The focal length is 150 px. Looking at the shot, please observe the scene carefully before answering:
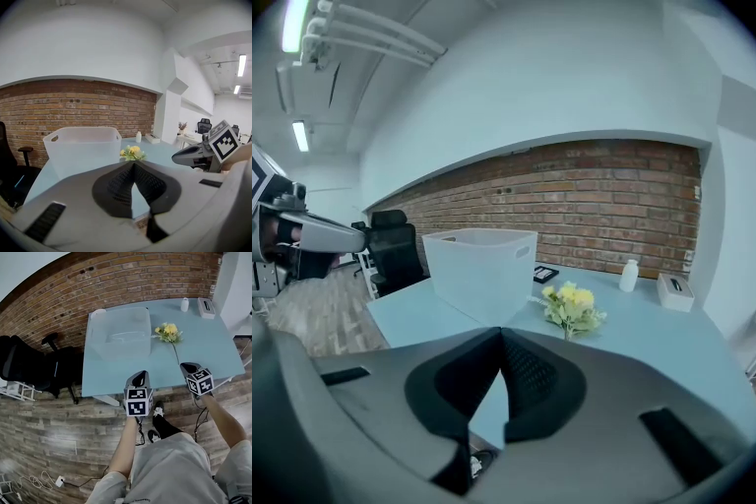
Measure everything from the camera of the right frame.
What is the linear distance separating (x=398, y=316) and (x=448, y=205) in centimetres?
100.8

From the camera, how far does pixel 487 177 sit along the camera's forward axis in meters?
0.930

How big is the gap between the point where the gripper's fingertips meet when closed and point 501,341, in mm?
17

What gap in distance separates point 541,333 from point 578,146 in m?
0.830

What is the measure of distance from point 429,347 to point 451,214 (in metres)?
1.256

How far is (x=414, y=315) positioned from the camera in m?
0.422

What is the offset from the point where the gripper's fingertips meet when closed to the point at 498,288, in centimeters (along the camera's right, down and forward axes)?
(-0.4, 3.3, 23.1)

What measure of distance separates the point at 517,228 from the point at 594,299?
0.585 m

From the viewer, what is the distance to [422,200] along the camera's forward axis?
140.0 cm

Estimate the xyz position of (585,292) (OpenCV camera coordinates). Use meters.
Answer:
(0.228, 0.114, 0.376)

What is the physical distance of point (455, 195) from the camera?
112.5cm

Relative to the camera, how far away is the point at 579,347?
0.239ft

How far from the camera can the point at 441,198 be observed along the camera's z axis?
4.017 feet

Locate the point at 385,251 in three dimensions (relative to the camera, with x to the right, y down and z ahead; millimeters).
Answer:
(-1039, -3, 1107)

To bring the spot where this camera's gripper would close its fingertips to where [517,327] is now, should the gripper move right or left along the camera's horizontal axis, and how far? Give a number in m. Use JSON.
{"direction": "right", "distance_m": 0.048}

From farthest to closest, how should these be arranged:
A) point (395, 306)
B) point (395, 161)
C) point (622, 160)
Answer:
point (395, 161), point (622, 160), point (395, 306)

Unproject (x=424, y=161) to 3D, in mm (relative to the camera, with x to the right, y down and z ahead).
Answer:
(-681, -778, 1071)

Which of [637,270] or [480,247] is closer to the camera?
[480,247]

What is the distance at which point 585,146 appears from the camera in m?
0.589

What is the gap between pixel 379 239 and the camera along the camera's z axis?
1.051m

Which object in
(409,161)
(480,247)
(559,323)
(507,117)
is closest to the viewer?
(480,247)

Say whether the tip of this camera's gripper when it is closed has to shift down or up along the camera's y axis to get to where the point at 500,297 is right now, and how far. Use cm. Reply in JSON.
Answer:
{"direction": "down", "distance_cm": 5.6}

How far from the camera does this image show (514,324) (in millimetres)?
388

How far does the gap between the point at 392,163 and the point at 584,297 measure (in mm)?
2305

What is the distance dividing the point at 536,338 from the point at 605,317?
432 millimetres

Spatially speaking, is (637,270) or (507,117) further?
(507,117)

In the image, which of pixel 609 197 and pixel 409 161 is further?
pixel 409 161
